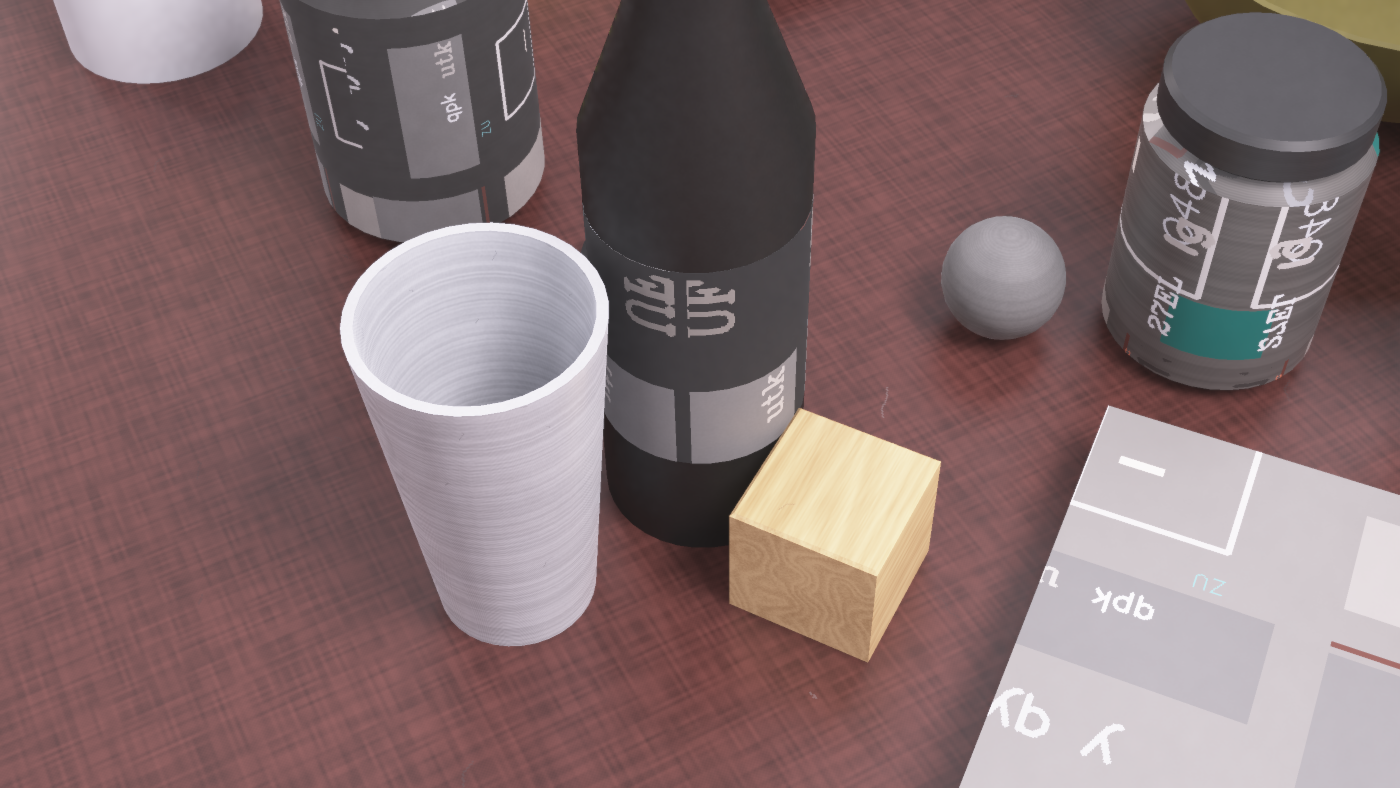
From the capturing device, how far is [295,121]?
0.653m

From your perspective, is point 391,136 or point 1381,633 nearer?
point 1381,633

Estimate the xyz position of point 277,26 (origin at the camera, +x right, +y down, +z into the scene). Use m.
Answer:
(-0.167, -0.146, 0.692)

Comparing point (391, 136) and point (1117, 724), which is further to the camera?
point (391, 136)

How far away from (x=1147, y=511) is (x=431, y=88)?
25.5 centimetres

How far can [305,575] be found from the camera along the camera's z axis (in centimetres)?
51.6

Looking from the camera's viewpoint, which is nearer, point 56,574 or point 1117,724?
point 1117,724

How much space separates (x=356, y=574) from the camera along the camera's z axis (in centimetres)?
51.6

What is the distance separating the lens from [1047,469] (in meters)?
0.538

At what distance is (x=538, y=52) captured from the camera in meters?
0.678

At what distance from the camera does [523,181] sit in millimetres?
605

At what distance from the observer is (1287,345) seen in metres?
0.541

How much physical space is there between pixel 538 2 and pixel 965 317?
0.804 ft

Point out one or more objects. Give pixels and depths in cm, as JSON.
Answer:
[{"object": "block", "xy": [832, 533], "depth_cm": 46.9}, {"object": "ball", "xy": [1003, 278], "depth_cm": 54.5}]

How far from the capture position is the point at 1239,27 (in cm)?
51.4

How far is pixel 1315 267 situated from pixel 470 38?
0.266m

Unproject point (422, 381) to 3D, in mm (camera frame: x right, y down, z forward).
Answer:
(-75, -3, 472)

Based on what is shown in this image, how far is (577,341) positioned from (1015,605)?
0.497ft
